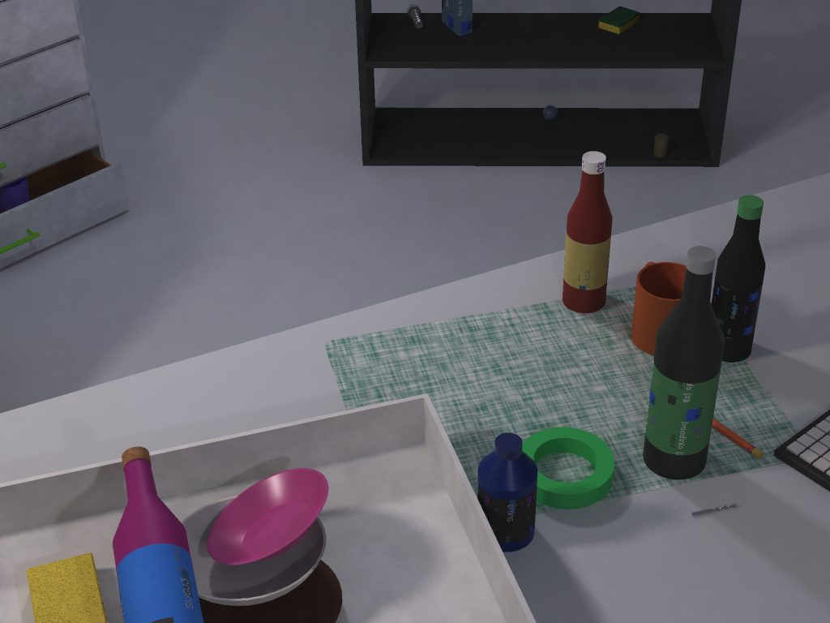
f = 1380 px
> Can you measure the bottle at 588,240 to the pen at 737,439?
1.1 feet.
> Is the camera closer to the pen at 737,439 than to point 228,602?
No.
> Which has more distance from the camera: point 526,15 or the bottle at 588,240?
Point 526,15.
> Is the distance from the camera to point 452,334 smaller than the distance from the camera to point 156,558?
No.
